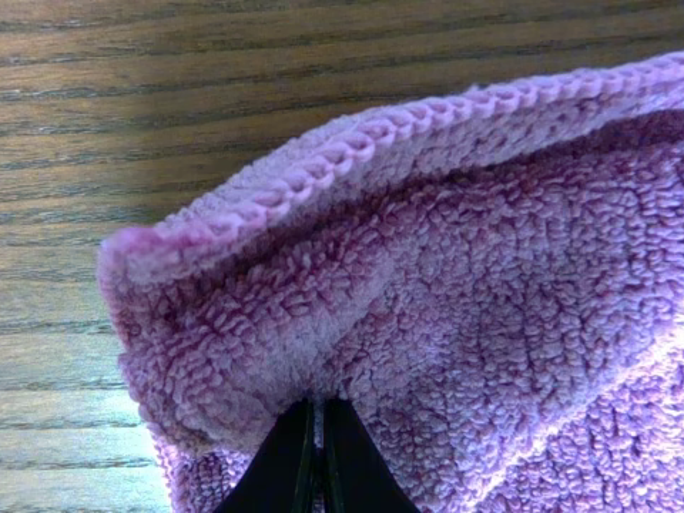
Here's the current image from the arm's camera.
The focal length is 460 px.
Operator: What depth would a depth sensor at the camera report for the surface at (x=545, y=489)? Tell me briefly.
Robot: Approximately 102 mm.
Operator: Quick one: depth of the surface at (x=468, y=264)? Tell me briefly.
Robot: Approximately 86 mm.
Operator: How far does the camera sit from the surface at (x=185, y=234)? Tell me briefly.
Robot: 72 mm from the camera.
